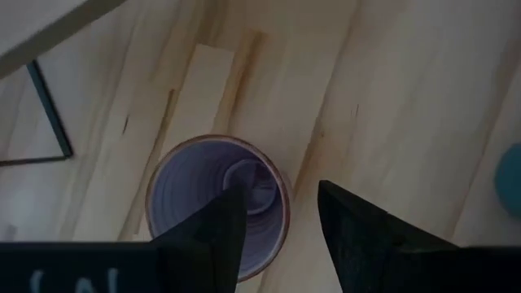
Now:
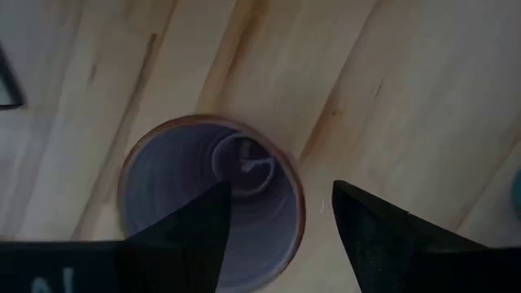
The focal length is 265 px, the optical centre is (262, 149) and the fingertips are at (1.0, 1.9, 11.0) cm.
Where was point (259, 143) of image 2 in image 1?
[260, 165]
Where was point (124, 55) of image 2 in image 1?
[150, 108]
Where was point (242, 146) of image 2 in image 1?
[248, 171]
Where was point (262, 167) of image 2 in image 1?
[265, 189]
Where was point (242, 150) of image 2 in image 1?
[249, 174]
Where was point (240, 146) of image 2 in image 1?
[247, 171]
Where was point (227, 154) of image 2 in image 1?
[236, 177]
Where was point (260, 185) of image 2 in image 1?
[263, 206]
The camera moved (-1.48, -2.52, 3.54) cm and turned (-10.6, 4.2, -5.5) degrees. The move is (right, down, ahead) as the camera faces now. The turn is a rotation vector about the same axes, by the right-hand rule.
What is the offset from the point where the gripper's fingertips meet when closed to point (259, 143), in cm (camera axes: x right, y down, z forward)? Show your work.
In image 1: (260, 165)
Lens distortion: small
Without the rotation = (260, 165) rotated by (10.6, -4.2, 5.5) degrees = (241, 115)
Shift in y = 115 − 143 = -28 px
Pixels from centre = 115 − 149 = -34 px
Depth = (focal length × move down − pixels from centre × move ahead) ÷ shift = (265 × (-2.52) − (-34) × 3.54) ÷ (-28) = (-667.8 − (-120.36)) ÷ (-28) = -547.44 ÷ (-28) = 19.6 cm
Right of the camera = (x − centre x) × depth ÷ focal length = (259 − 262) × 19.6 ÷ 265 = -0.2 cm
Down from the camera = (y − centre y) × depth ÷ focal length = (143 − 149) × 19.6 ÷ 265 = -0.4 cm
From the fingertips = (right, down, depth) − fingertips = (-0.2, -0.4, 19.6) − (1.0, 1.9, 11.0) = (-1.2, -2.3, 8.6) cm
Between the fingers? no
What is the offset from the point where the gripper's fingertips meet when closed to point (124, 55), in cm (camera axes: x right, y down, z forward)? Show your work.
In image 1: (150, 108)
Lens distortion: small
Without the rotation = (150, 108) rotated by (10.6, -4.2, 5.5) degrees = (127, 41)
Shift in y = 41 − 55 = -14 px
Pixels from centre = 41 − 149 = -108 px
Depth = (focal length × move down − pixels from centre × move ahead) ÷ shift = (265 × (-2.52) − (-108) × 3.54) ÷ (-14) = (-667.8 − (-382.32)) ÷ (-14) = -285.48 ÷ (-14) = 20.4 cm
Right of the camera = (x − centre x) × depth ÷ focal length = (124 − 262) × 20.4 ÷ 265 = -10.6 cm
Down from the camera = (y − centre y) × depth ÷ focal length = (55 − 149) × 20.4 ÷ 265 = -7.2 cm
From the fingertips = (right, down, depth) − fingertips = (-10.6, -7.2, 20.4) − (1.0, 1.9, 11.0) = (-11.6, -9.1, 9.4) cm
Between the fingers? no
